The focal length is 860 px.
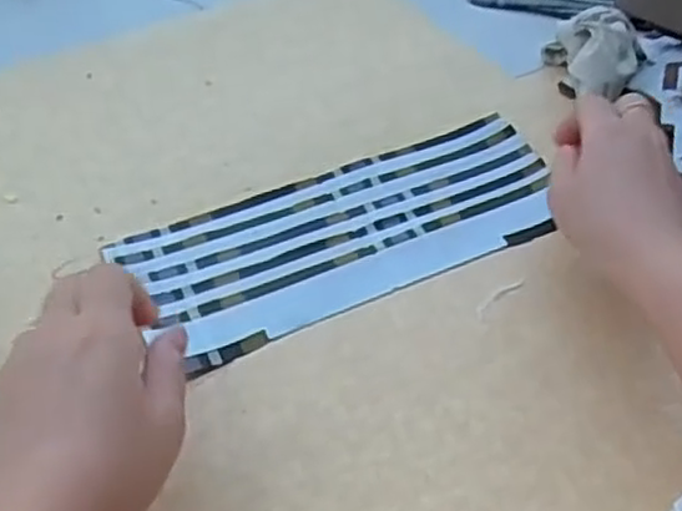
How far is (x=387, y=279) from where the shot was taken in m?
0.47

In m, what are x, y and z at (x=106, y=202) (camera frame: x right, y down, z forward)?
(-0.135, -0.031, 0.505)

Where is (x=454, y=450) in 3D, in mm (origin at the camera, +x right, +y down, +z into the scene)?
(53, 91, 401)

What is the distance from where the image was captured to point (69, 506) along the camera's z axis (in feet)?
0.95

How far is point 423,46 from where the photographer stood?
614 millimetres

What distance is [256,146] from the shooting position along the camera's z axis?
1.762ft

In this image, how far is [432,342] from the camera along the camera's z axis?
1.447 feet

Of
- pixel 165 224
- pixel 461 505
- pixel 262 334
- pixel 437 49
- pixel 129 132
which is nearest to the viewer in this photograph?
pixel 461 505

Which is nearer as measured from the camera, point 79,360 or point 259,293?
point 79,360

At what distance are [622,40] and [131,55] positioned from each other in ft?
1.10

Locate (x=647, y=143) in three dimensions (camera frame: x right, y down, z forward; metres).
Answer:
(0.155, -0.056, 0.421)

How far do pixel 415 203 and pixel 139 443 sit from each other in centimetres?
24.4

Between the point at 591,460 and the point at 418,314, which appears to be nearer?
the point at 591,460

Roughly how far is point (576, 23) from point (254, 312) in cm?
30.0

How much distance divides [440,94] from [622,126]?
0.17 metres

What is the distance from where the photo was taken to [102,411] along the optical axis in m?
0.31

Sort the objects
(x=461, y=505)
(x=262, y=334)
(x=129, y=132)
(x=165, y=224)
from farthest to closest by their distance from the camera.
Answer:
(x=129, y=132), (x=165, y=224), (x=262, y=334), (x=461, y=505)

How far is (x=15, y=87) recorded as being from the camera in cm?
57.6

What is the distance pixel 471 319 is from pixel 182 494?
0.556 ft

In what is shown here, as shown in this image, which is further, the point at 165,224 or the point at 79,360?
the point at 165,224

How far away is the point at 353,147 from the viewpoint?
53.7cm

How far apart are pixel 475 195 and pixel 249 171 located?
0.451 ft

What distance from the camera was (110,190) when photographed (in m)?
0.51
